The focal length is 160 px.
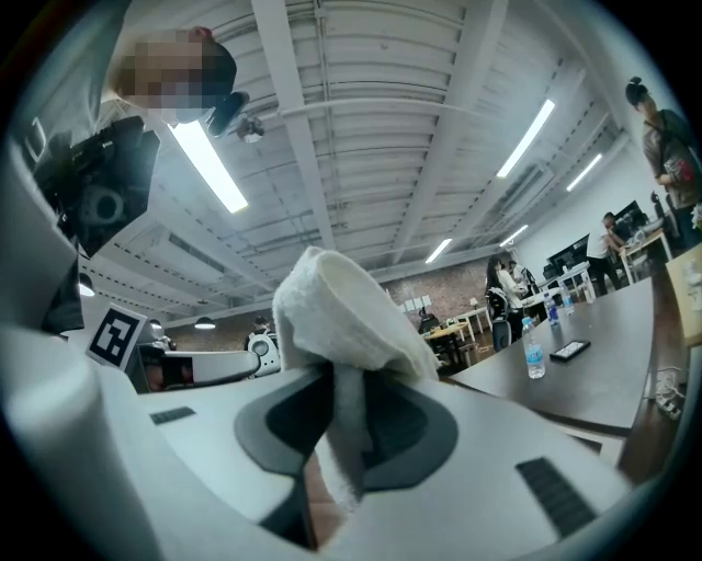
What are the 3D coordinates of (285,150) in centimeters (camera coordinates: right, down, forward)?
(-70.9, -140.5, 149.7)

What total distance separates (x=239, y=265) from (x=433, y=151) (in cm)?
382.3

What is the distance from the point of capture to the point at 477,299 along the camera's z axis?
4721mm

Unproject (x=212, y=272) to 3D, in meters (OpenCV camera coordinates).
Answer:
(-2.740, -0.100, 2.734)

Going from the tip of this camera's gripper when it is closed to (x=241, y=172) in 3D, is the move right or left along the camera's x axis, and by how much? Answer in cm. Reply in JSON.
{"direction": "left", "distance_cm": 127.2}

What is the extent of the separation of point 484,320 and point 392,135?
594.8 centimetres

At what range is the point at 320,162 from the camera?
1.762m

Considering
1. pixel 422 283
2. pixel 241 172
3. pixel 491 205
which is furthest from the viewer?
pixel 422 283

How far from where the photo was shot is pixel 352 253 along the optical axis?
4.230 m

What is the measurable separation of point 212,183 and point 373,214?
8.233 feet

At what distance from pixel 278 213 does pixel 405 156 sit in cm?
201.4

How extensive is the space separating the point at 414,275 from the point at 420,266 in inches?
14.09

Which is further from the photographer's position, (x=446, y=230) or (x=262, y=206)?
(x=446, y=230)

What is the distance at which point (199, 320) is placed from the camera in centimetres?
316.2

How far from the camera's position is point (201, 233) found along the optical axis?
6.505ft

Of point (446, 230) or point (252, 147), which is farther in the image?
point (446, 230)

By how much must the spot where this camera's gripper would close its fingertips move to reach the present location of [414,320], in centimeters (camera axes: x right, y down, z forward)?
(192.9, 124.3, 456.8)

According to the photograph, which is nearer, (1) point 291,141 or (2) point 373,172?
(1) point 291,141

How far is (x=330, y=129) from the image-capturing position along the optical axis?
1.400 metres

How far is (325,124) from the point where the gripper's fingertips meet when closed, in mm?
2065

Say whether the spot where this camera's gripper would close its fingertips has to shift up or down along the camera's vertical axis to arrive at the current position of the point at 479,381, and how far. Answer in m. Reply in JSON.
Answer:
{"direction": "down", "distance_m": 0.433}

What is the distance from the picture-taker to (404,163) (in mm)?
1983

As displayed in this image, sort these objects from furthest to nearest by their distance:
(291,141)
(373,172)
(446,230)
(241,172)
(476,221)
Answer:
(446,230)
(476,221)
(373,172)
(241,172)
(291,141)

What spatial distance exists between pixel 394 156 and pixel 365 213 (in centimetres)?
113.5

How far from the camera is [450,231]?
4.263 m

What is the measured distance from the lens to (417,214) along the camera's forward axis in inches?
105.63

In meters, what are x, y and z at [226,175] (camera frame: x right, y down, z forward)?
(-1.039, -0.857, 1.069)
